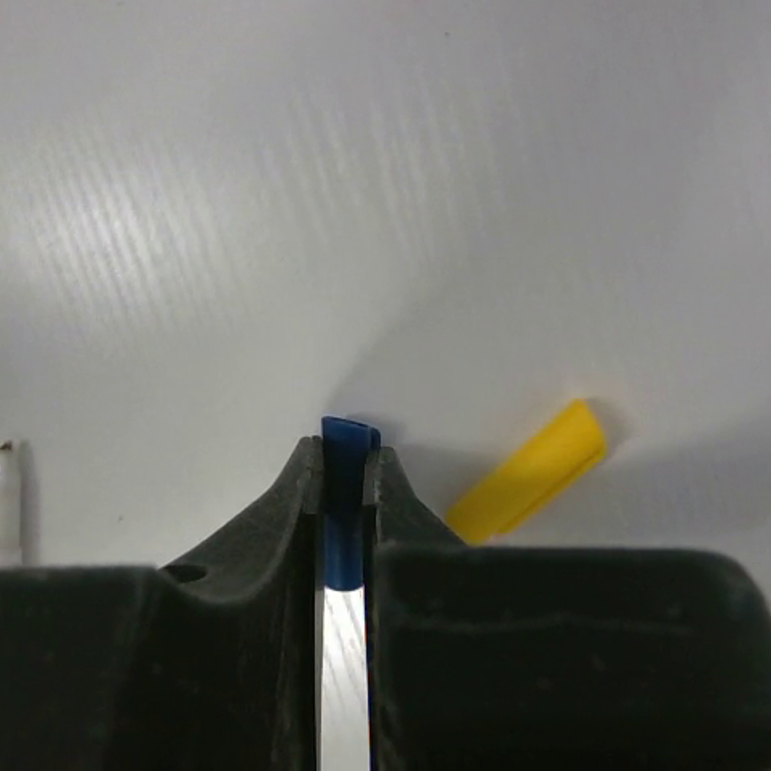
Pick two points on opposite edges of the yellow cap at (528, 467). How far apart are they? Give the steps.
Actual size ≈ 1.4 cm
Endpoints: (514, 450), (555, 497)
Size in pixels = √((555 - 514)² + (497 - 450)²) = 62 px
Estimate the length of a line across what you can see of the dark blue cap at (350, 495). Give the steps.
Actual size ≈ 4.0 cm
Endpoints: (350, 420), (350, 590)
Size in pixels = 590 - 420 = 170 px
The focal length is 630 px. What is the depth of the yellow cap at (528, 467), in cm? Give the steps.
Distance from the camera = focal length × actual size / size in pixels = 630 × 1.4 / 62 = 14.2 cm
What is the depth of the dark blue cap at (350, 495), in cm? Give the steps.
Distance from the camera = focal length × actual size / size in pixels = 630 × 4.0 / 170 = 14.8 cm
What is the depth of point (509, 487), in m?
0.144
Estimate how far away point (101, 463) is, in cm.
16.9
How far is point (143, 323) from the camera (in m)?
0.160
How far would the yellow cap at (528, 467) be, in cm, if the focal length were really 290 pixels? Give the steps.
Distance from the camera = focal length × actual size / size in pixels = 290 × 1.4 / 62 = 6.5 cm
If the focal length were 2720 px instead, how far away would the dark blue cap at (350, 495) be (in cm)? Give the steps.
Distance from the camera = focal length × actual size / size in pixels = 2720 × 4.0 / 170 = 64.0 cm
